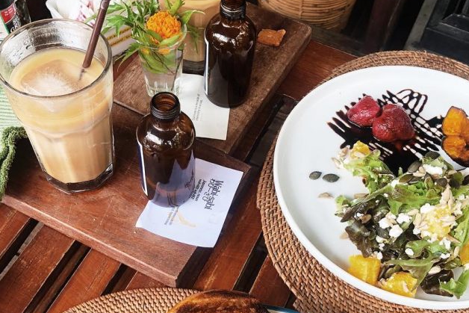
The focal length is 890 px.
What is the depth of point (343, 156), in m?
0.852
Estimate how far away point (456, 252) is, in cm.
77.0
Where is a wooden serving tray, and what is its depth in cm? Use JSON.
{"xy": [113, 208], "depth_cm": 82.9}
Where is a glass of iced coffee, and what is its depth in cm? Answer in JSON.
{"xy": [62, 99], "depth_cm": 72.5}
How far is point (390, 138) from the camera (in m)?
0.865
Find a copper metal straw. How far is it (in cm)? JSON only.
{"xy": [107, 1], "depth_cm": 70.6}
